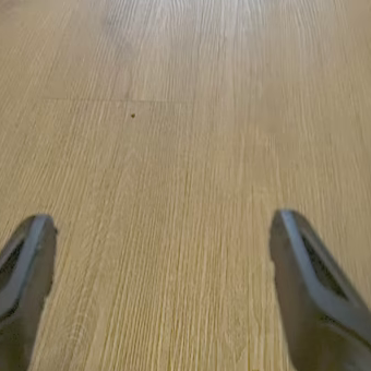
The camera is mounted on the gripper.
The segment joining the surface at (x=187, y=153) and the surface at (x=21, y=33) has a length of 0.33 metres.
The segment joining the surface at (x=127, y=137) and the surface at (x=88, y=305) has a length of 0.20 metres.
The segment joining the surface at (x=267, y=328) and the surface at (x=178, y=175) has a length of 0.18 metres.
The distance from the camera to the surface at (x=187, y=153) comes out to 0.58 metres.
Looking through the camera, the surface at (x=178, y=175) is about 0.56 metres away.
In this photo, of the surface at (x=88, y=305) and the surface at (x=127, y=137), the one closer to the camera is the surface at (x=88, y=305).
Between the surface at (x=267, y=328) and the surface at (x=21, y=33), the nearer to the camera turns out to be the surface at (x=267, y=328).
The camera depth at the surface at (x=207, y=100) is 0.63 metres.
